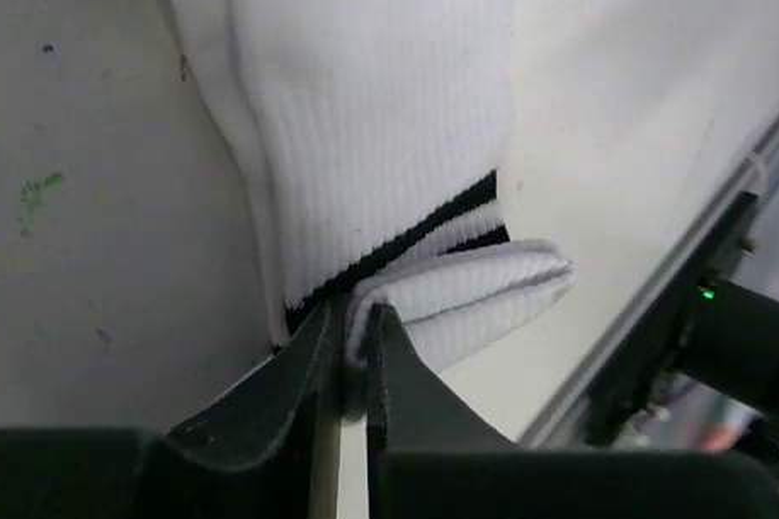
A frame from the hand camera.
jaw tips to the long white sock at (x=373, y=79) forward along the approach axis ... 0.026 m
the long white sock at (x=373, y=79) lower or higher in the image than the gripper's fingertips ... higher
